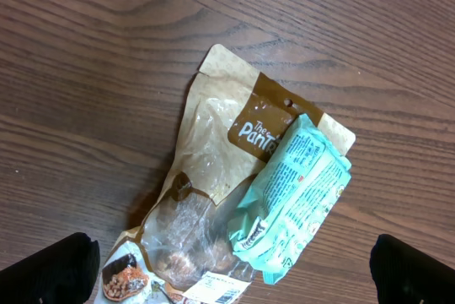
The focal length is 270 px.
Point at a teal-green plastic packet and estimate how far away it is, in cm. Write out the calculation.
Position in the image: (297, 186)
Opposite edges: (248, 261), (329, 140)
Apparent span = √((329 − 248)² + (261 − 140)²) = 146 px
Real span ≈ 11.7 cm
Depth = focal length × real span ÷ apparent span = 270 × 11.7 ÷ 146 = 21.6 cm
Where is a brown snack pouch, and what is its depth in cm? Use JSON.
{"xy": [242, 109], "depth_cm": 21.4}
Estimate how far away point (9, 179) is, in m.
0.22
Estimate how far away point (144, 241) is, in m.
0.22
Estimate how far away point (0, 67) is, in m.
0.20
